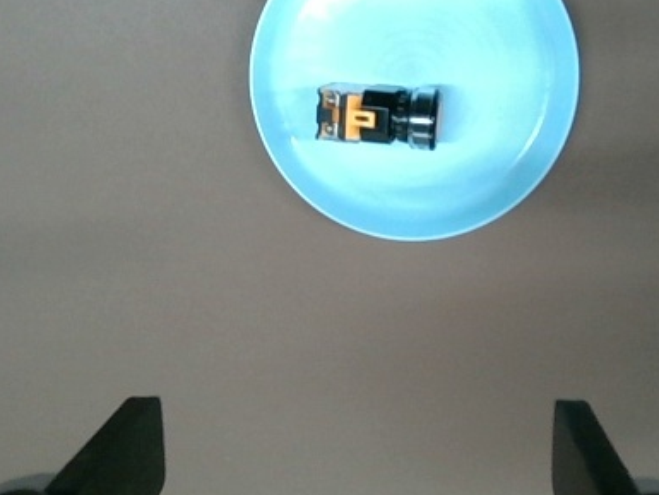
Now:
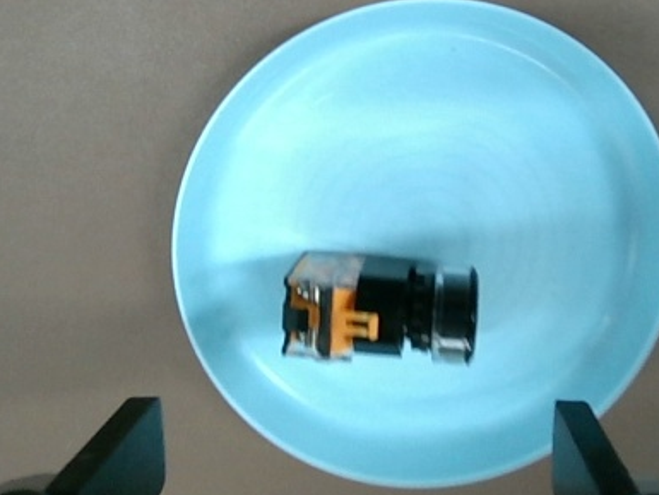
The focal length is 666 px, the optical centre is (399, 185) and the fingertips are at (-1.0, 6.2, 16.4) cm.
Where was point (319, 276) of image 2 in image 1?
[339, 89]
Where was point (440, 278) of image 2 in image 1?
[415, 94]
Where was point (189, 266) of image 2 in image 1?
[260, 89]
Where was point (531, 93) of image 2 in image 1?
out of view
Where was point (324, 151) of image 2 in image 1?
[346, 14]
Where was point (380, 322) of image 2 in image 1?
[376, 117]
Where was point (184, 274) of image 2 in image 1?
[256, 93]
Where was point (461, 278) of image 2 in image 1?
[428, 94]
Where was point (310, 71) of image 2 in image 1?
out of view
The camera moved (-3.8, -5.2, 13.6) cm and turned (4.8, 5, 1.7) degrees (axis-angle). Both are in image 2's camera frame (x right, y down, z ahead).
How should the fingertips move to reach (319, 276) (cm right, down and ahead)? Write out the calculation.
Match in image 1: (339, 89)
Lens distortion: small
Corrected for the turn = (339, 89) rotated by (-4.8, -5, -1.7) degrees = (279, 147)
Disparity in y = 147 - 276 = -129 px
Pixels from centre = 147 - 185 = -38 px
Depth = (focal length * move down - pixels from centre * move ahead) / disparity = (666 * (-5.2) - (-38) * 13.6) / (-129) = (-3463.2 - (-516.8)) / (-129) = -2946.4 / (-129) = 22.8 cm
Right of the camera = (x - centre x) * depth / focal length = (319 - 399) * 22.8 / 666 = -2.7 cm
Down from the camera = (y - centre y) * depth / focal length = (276 - 185) * 22.8 / 666 = 3.1 cm
Offset = (right, down, depth) - fingertips = (-2.7, 3.1, 22.8) - (-1.0, 6.2, 16.4) = (-1.7, -3.1, 6.4) cm
Between the fingers? no
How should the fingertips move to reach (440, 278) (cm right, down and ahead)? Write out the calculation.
Match in image 1: (415, 94)
Lens distortion: small
Corrected for the turn = (415, 94) rotated by (-4.8, -5, -1.7) degrees = (355, 151)
Disparity in y = 151 - 278 = -127 px
Pixels from centre = 151 - 185 = -34 px
Depth = (focal length * move down - pixels from centre * move ahead) / disparity = (666 * (-5.2) - (-34) * 13.6) / (-127) = (-3463.2 - (-462.4)) / (-127) = -3000.8 / (-127) = 23.6 cm
Right of the camera = (x - centre x) * depth / focal length = (440 - 399) * 23.6 / 666 = 1.5 cm
Down from the camera = (y - centre y) * depth / focal length = (278 - 185) * 23.6 / 666 = 3.3 cm
Offset = (right, down, depth) - fingertips = (1.5, 3.3, 23.6) - (-1.0, 6.2, 16.4) = (2.5, -2.9, 7.2) cm
Between the fingers? no
